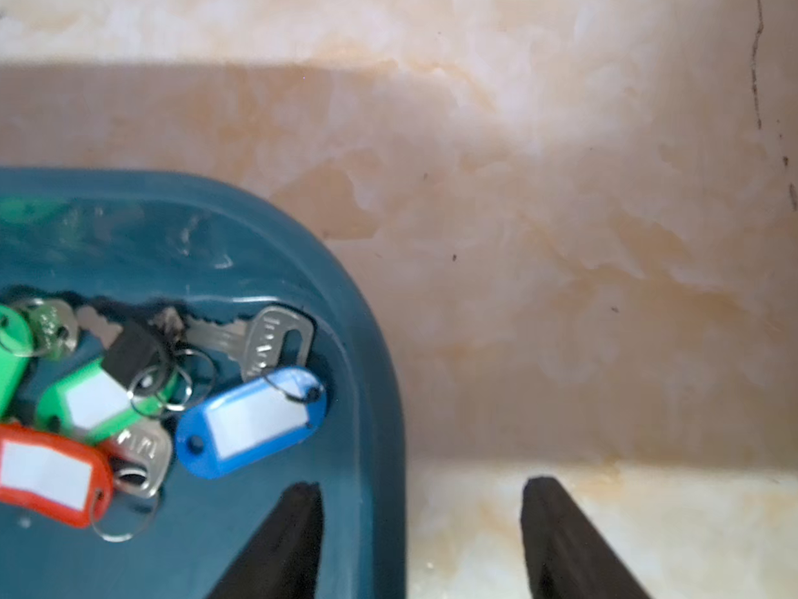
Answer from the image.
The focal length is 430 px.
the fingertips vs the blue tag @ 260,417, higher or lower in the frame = lower
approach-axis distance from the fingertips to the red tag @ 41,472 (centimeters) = 2.8
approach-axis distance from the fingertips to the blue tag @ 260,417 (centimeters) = 3.7
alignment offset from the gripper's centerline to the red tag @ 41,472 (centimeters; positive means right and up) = [-11.5, -2.2]
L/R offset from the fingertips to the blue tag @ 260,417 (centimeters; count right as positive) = -4.9
